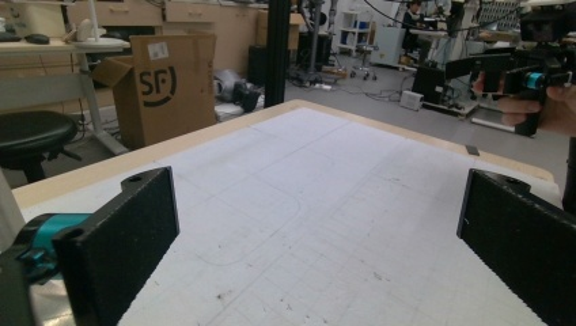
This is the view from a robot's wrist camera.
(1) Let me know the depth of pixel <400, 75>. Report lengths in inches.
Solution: 192.0 in.
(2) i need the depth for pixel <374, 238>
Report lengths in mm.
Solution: 330 mm.
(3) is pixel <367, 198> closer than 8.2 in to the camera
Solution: No.
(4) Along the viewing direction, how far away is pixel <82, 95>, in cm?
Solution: 172.9 cm.
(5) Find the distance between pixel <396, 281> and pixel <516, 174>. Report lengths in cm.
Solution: 38.2 cm.
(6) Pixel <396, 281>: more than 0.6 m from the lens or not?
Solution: No.
